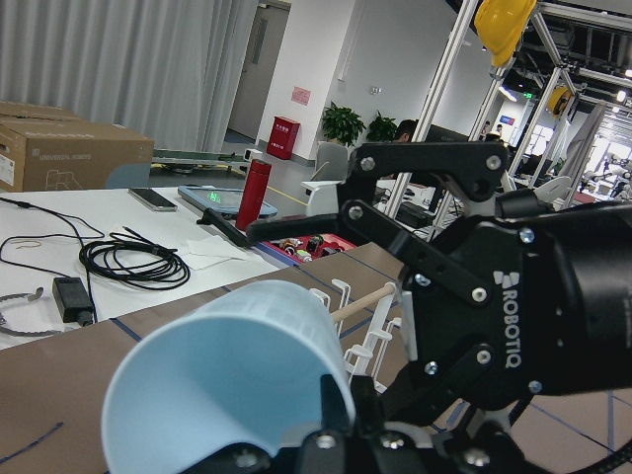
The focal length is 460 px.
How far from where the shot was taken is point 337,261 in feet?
4.006

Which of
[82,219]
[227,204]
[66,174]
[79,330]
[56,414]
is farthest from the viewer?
[66,174]

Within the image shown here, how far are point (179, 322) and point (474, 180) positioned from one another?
12.7 centimetres

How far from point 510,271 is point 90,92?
396.3cm

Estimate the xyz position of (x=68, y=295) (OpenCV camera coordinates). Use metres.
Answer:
(-0.436, 0.099, 0.798)

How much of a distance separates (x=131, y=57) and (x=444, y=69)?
313.6 centimetres

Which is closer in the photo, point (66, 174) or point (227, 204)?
point (227, 204)

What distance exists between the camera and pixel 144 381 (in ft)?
0.509

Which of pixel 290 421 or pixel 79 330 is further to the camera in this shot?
pixel 79 330

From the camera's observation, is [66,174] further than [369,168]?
Yes

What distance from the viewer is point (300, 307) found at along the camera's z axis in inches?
6.55

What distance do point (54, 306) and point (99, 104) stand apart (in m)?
3.295

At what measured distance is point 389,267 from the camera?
130.6 cm

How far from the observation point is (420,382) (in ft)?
0.636

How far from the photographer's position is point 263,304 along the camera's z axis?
0.155m

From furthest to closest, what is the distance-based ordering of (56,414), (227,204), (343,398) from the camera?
(227,204) → (56,414) → (343,398)

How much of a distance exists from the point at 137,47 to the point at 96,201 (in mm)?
2901

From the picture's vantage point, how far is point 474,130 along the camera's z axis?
186.8cm

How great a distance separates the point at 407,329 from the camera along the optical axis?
192 mm

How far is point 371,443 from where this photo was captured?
0.379 feet

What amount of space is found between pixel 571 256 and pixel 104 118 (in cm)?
407.6

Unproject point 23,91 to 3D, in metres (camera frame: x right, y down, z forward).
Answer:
(-2.018, -1.010, 3.117)

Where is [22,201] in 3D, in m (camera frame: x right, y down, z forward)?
(-0.733, -0.092, 1.130)
